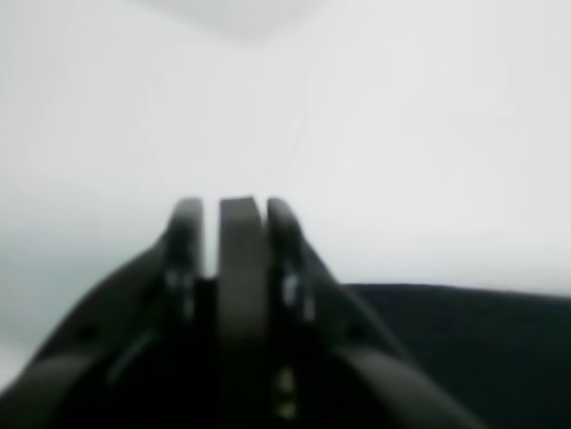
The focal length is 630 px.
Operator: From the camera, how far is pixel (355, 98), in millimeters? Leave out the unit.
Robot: 281
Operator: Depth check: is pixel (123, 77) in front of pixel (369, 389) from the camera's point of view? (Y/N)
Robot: N
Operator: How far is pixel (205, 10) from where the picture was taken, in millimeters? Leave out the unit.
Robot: 290
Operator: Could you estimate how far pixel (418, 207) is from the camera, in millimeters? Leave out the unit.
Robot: 266
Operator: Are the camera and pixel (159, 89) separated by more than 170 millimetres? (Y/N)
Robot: Y
